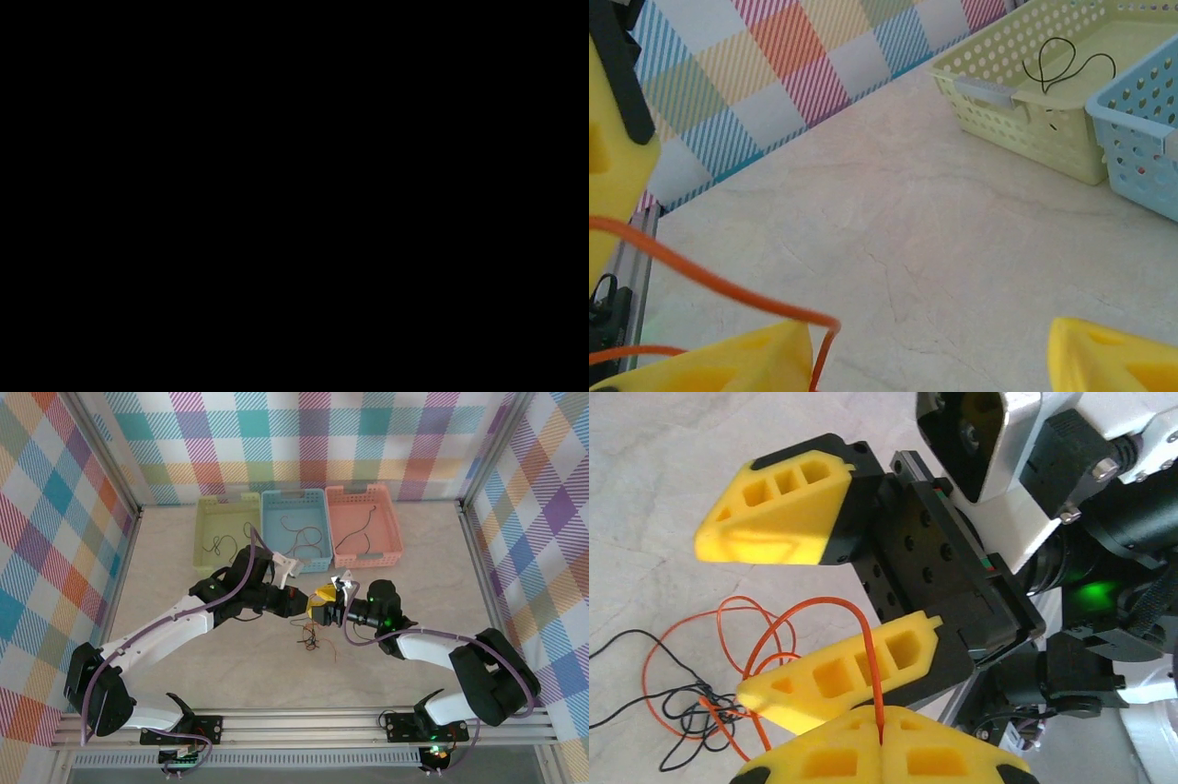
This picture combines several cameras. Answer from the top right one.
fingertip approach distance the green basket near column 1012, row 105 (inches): 10.1
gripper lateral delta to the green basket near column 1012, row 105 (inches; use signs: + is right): 2.7
